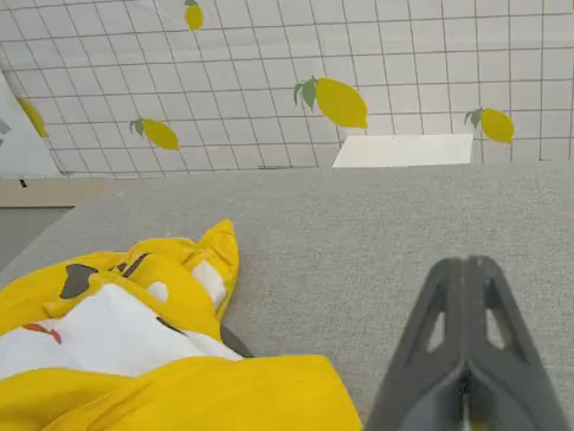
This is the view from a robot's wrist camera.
Q: Would you say point (20, 161) or point (120, 413) is farther from the camera?
A: point (20, 161)
Q: camera to point (101, 62) distance pls
A: around 107.3 cm
Q: How far does the camera sit from point (457, 68)?
A: around 87.8 cm
